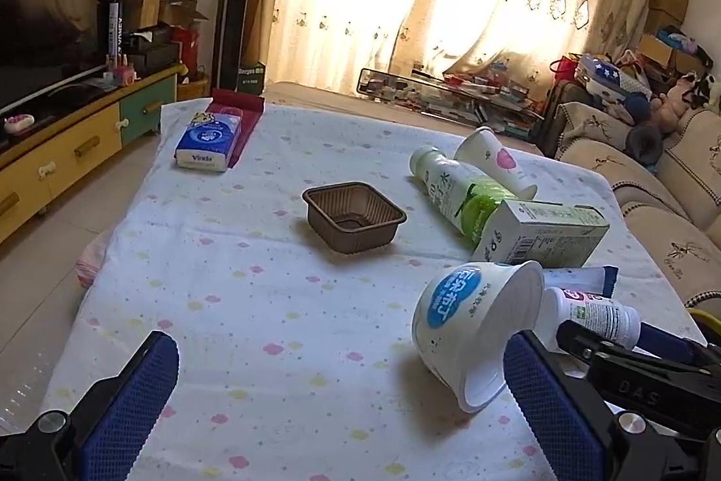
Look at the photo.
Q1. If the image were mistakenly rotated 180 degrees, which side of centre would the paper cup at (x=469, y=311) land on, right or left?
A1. left

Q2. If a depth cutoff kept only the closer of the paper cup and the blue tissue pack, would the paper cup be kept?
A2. yes

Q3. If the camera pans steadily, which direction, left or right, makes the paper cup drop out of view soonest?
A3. left

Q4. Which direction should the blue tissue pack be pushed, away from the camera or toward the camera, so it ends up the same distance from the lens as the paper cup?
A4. toward the camera

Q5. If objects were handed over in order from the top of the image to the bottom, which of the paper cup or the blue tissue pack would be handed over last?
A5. the paper cup

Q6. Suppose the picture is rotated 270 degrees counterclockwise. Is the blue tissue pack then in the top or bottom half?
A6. top

